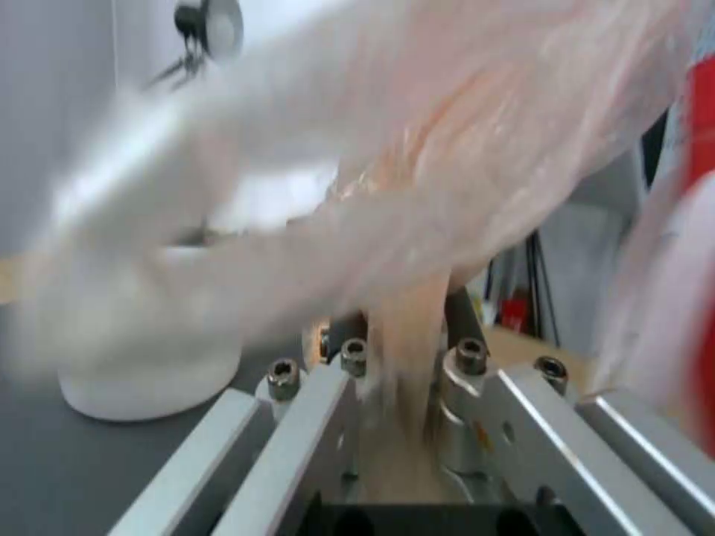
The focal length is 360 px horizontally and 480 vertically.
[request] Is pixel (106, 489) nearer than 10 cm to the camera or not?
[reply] no
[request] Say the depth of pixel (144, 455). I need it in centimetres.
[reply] approximately 31.5 cm
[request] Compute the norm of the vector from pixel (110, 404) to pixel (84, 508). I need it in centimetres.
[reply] approximately 8.2 cm
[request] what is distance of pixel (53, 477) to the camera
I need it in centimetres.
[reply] approximately 29.3 cm
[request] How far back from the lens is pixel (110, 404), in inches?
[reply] approximately 13.4 in
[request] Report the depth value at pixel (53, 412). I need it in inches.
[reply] approximately 13.7 in
